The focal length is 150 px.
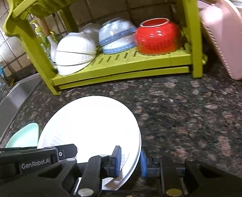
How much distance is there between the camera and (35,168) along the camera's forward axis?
9.4cm

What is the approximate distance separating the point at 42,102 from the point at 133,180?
0.409 meters

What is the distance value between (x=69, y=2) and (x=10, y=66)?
82.5cm

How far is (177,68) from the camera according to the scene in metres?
0.317

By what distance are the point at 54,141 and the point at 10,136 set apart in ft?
1.221

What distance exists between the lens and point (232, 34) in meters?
0.196

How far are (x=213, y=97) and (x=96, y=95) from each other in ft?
0.898

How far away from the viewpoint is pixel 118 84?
38.8 cm

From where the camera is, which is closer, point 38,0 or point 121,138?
point 121,138

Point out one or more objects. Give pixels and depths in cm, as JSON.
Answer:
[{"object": "pink basket", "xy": [226, 36], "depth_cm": 20.5}, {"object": "steel sink", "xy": [6, 103], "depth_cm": 77.3}, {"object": "white plate", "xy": [90, 125], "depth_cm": 19.9}, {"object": "mint square dish", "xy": [24, 136], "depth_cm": 32.8}, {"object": "green rack", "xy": [127, 60], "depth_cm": 35.3}]

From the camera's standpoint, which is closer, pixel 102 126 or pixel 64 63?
pixel 102 126

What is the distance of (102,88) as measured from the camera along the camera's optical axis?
0.399 meters

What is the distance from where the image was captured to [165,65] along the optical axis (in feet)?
1.050

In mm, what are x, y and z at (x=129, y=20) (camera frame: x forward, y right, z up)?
(536, 29, 306)

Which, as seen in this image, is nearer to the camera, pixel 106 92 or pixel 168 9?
pixel 106 92

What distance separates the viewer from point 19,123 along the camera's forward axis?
0.437m

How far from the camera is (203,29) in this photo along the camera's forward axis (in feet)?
0.819

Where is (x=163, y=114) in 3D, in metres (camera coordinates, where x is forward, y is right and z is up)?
(0.270, 0.078, -0.028)
